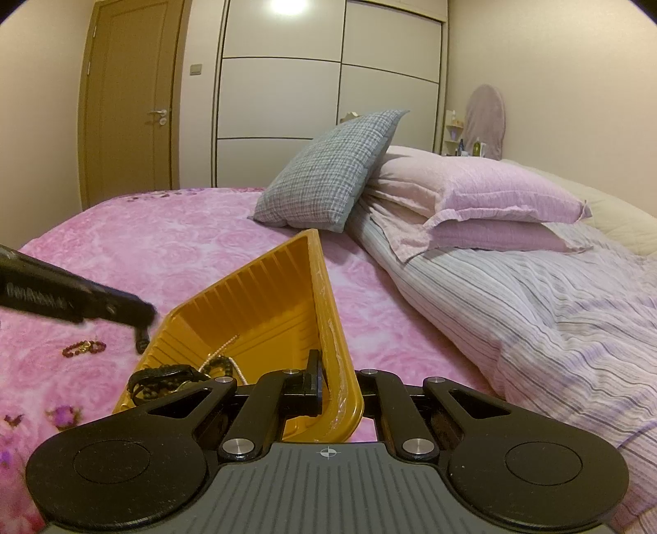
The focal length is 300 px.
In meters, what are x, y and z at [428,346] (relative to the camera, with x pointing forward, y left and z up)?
(0.378, -0.129, -0.081)

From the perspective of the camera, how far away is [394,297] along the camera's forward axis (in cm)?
50.8

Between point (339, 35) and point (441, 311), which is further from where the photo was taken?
point (339, 35)

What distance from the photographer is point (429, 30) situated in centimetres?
179.8

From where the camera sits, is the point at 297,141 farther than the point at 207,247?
Yes

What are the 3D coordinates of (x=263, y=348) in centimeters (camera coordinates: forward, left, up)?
(27.1, 5.9, -5.9)

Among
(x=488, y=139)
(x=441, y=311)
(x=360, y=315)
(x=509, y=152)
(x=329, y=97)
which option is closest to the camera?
(x=441, y=311)

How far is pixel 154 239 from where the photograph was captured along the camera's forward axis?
686mm

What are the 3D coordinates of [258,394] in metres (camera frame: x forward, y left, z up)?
(0.080, 0.020, -0.031)

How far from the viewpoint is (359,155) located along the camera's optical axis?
662 millimetres

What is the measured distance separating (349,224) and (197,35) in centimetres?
204.5

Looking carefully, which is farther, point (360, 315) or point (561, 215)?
point (561, 215)

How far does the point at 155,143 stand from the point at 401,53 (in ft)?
6.58

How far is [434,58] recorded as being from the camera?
1.93 meters

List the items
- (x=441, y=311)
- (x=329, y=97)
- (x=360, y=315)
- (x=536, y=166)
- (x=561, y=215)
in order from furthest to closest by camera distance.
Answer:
(x=329, y=97)
(x=536, y=166)
(x=561, y=215)
(x=360, y=315)
(x=441, y=311)

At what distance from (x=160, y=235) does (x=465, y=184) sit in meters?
0.72

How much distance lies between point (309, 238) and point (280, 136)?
6.686 ft

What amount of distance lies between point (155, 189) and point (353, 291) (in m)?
2.05

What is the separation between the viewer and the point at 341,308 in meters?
0.47

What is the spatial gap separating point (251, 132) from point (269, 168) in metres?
0.30

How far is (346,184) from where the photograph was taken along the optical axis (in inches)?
24.98

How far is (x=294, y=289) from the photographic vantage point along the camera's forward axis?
0.33m

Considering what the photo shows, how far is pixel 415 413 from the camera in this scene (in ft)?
0.23
